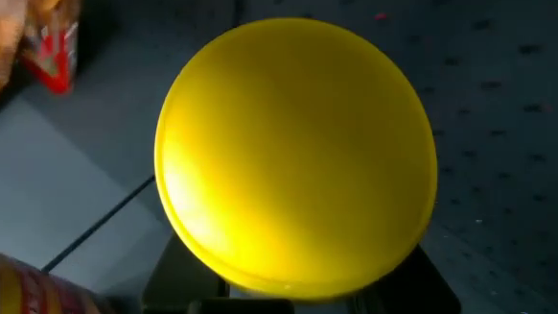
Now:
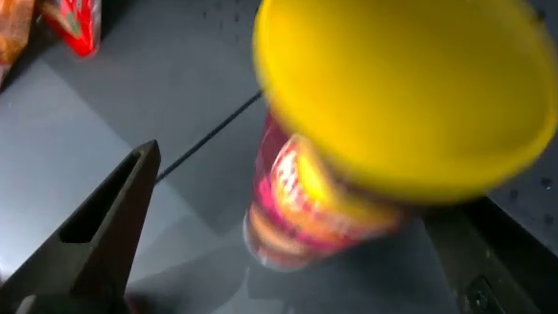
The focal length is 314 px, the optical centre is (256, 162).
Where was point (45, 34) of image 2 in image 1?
[24, 74]
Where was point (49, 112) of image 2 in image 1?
[27, 143]
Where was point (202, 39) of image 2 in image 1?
[167, 77]
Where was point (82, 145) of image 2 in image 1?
[59, 171]
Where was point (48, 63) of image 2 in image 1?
[26, 100]
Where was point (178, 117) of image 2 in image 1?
[146, 144]
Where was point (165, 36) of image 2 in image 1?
[133, 74]
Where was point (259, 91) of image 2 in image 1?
hidden
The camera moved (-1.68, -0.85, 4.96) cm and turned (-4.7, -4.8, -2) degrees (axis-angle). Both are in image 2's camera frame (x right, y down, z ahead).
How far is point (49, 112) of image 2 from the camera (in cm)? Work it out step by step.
Match in image 1: (27, 143)
Lens distortion: small
Corrected for the turn = (27, 143) rotated by (4.7, 4.8, 2) degrees = (64, 112)
Shift in x = 64 - 49 = 15 px
Pixels from centre = 64 - 256 = -192 px
Depth = (focal length · move right - pixels from centre · move ahead) / shift = (314 · (-1.68) - (-192) · 4.96) / 15 = (-527.52 - (-952.32)) / 15 = 424.8 / 15 = 28.3 cm
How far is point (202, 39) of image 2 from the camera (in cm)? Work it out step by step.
Match in image 1: (167, 77)
Lens distortion: small
Corrected for the turn = (167, 77) rotated by (4.7, 4.8, 2) degrees = (196, 48)
Shift in y = 48 - 39 = 9 px, too small to triangulate
Depth ≈ 34.1 cm
